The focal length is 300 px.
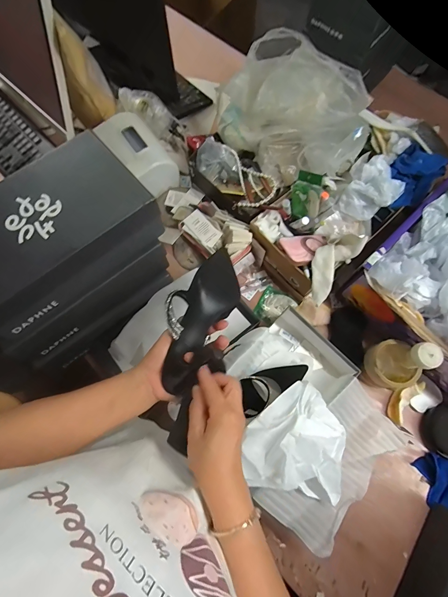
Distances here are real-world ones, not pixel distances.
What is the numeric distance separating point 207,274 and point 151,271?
0.190 meters

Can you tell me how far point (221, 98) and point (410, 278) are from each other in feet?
1.785

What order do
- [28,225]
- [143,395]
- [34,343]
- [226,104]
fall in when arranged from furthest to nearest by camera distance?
[226,104], [34,343], [28,225], [143,395]

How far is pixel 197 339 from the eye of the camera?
405 mm

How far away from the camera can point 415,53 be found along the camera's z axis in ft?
5.530

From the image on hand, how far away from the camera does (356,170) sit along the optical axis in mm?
611

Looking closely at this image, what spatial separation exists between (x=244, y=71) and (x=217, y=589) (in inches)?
33.86

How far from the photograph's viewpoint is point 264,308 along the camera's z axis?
26.08 inches

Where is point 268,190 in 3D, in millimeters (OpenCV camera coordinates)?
(96, -232, 641)

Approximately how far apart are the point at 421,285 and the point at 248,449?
39.9 centimetres

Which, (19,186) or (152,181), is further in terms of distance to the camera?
(152,181)

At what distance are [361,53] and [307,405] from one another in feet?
2.410

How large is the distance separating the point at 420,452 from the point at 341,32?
88.2 cm

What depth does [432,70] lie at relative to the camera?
1.684 meters

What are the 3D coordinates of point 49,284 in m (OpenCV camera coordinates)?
(-0.245, -0.019, 0.418)

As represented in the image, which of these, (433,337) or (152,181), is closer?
(433,337)

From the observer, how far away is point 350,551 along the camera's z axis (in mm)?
531

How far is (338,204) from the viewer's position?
0.636 meters

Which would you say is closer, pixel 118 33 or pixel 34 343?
pixel 34 343

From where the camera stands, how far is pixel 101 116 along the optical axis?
718 mm

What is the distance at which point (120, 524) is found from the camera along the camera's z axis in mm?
226

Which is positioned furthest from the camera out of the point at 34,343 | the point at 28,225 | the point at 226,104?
the point at 226,104

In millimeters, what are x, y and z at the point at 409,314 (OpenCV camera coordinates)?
(328, 28, 525)
